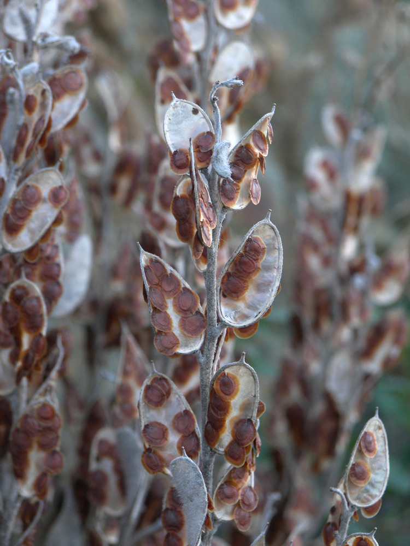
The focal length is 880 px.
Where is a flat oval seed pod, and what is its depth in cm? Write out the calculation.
Pixel: (251, 277)
Opposite edges: (233, 327), (269, 214)
Size in pixels = sqrt((269 - 233)**2 + (327 - 214)**2) = 119 px
Real size ~ 1.5 cm
Distance from the camera = focal length * real size / size in pixels = 880 * 1.5 / 119 = 11.1 cm
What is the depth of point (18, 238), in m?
0.123
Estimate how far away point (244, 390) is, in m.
0.107
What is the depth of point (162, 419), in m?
0.112
